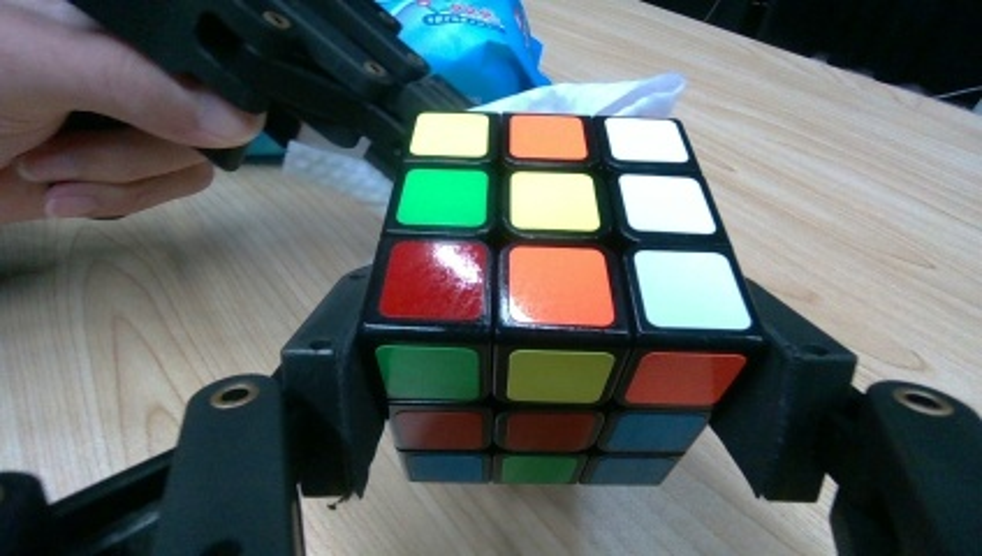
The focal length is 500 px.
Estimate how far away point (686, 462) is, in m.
0.156
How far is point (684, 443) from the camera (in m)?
0.091
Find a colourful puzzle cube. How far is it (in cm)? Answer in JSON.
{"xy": [561, 330], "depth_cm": 7.1}
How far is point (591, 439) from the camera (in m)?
0.090
